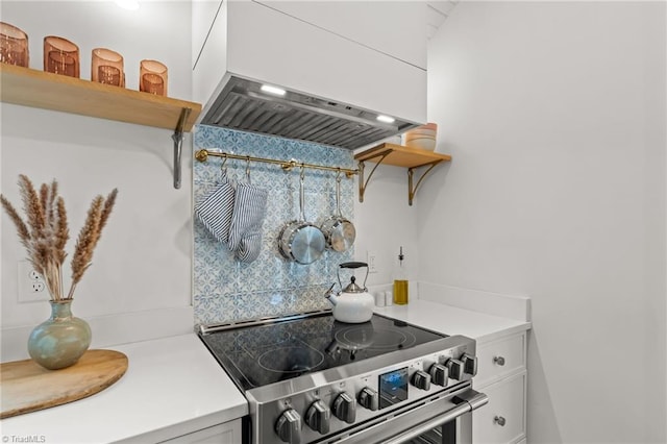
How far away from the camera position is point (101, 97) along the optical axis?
958 mm

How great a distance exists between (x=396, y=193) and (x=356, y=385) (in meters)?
1.19

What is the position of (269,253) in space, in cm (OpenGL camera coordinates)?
(-27, -14, -142)

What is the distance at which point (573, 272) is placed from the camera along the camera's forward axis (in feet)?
4.27

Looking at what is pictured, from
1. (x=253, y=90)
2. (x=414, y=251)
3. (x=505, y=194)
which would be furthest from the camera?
(x=414, y=251)

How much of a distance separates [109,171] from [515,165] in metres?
1.62

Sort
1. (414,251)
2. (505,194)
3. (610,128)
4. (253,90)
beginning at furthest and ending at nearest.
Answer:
(414,251) → (505,194) → (610,128) → (253,90)

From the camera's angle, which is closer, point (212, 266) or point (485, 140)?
point (212, 266)

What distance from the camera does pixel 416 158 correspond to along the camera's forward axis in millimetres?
1712

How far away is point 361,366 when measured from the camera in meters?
0.94

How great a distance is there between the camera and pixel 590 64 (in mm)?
1266

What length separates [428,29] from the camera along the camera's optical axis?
189 centimetres

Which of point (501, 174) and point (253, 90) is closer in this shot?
point (253, 90)

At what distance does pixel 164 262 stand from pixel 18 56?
27.6 inches

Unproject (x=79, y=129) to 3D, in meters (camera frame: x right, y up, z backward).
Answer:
(-0.83, 0.30, -1.09)

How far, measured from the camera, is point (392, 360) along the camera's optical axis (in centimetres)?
99

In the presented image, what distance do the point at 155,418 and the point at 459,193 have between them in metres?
1.56

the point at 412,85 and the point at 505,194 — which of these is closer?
the point at 412,85

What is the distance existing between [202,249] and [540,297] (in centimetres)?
139

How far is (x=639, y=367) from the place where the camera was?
113 centimetres

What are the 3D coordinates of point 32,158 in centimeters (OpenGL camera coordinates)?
(-92, 19, -102)

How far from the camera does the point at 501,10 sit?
5.16 ft

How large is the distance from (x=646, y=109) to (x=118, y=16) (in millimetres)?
1830
